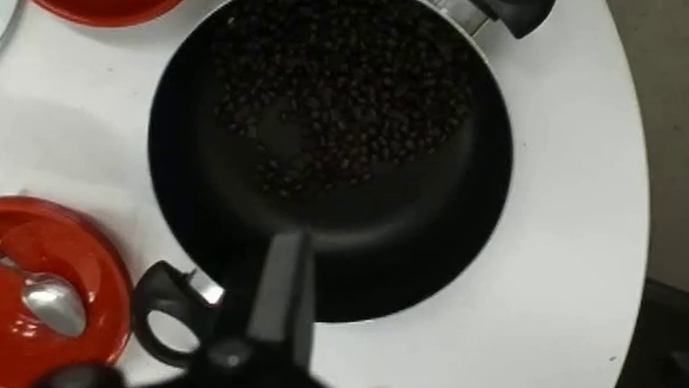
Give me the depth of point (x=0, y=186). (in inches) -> approximately 27.5 inches
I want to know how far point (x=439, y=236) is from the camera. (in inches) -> approximately 25.2 inches
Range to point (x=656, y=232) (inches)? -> approximately 59.0 inches
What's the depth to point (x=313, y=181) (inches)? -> approximately 26.2 inches
